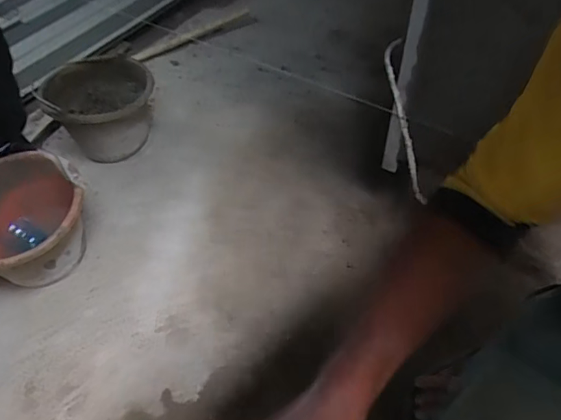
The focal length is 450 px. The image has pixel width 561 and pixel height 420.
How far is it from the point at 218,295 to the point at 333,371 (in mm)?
450

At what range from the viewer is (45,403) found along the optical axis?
66.2 centimetres

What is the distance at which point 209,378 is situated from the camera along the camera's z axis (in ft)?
2.260

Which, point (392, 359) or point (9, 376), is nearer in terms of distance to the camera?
point (392, 359)

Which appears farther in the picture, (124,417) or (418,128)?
(418,128)

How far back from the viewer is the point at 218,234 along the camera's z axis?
0.848 metres

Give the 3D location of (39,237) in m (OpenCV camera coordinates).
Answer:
(-0.428, 0.049, 0.777)

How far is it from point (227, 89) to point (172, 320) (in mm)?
588

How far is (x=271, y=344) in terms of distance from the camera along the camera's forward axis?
0.706m

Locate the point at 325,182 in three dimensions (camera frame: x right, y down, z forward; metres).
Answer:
(0.090, -0.057, 0.944)

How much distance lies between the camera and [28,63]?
1.224 m

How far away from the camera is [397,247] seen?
33.19 inches

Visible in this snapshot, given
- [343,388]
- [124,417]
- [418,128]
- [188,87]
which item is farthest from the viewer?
[188,87]

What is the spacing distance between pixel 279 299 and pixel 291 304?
3.2cm

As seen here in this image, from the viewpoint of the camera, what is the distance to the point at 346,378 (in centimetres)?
33.1

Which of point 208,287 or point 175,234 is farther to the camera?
point 175,234

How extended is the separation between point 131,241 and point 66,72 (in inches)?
14.64

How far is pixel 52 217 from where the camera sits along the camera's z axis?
30.94 inches

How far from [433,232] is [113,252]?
595 mm

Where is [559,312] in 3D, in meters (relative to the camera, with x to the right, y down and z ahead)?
(0.241, 0.089, 0.414)

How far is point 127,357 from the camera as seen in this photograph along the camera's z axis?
71.3cm

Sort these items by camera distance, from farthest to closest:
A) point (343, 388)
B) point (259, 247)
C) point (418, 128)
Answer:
point (259, 247) → point (418, 128) → point (343, 388)

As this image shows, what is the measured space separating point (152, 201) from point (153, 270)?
0.537 ft
